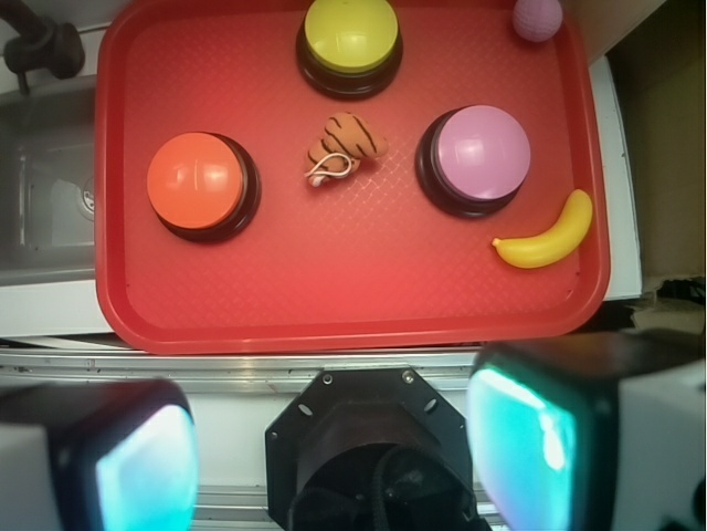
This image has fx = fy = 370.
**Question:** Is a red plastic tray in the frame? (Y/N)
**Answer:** Y

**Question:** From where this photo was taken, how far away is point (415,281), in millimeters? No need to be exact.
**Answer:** 292 mm

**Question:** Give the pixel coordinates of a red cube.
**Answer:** I'd need a view that shows the red cube, and this one doesn't.

